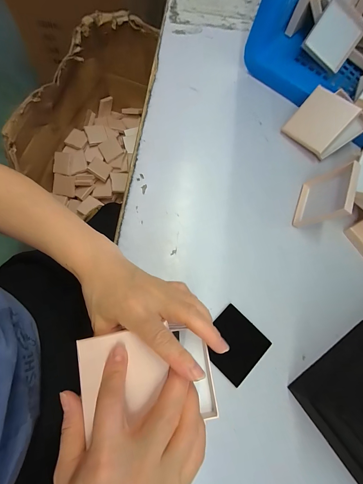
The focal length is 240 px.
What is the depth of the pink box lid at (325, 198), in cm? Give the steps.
Endpoints: (356, 160), (294, 226)
Physical span: about 12.6 cm
Span in the image = sqrt((356 - 294)^2 + (226 - 160)^2) = 91 px
Depth = focal length * physical span / span in the image = 240 * 12.6 / 91 = 33.2 cm
